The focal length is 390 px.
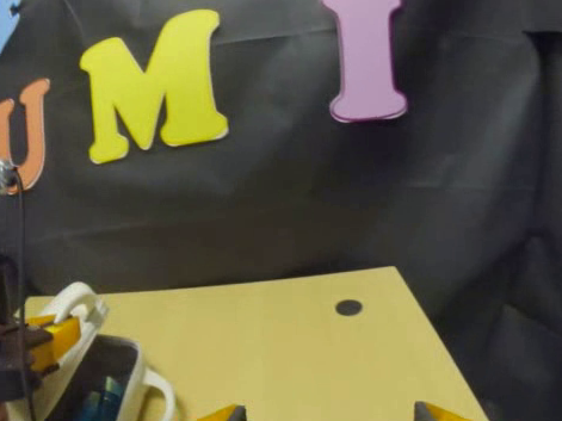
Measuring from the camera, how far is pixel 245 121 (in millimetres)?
805

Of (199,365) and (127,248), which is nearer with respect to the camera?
(199,365)

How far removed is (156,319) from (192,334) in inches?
4.71

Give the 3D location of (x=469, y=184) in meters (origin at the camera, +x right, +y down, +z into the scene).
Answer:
(0.432, -0.084, 0.838)

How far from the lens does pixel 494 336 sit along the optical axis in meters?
0.97

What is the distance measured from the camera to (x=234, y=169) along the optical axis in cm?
83.7

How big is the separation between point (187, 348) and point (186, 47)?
27.37 inches

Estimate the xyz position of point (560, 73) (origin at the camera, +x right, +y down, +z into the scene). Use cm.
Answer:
(62.2, -40.2, 69.5)

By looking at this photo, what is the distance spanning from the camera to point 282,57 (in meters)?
0.76

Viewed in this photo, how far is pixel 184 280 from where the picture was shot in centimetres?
93.1

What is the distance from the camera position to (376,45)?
0.74 metres

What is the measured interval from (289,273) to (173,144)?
0.43 meters

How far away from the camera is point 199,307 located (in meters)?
0.85

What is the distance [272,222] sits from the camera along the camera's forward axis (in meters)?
0.88

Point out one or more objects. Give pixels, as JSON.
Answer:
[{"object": "suitcase", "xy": [105, 392]}, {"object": "pale wooden bench", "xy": [306, 382]}]

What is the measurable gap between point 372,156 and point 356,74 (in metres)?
0.21
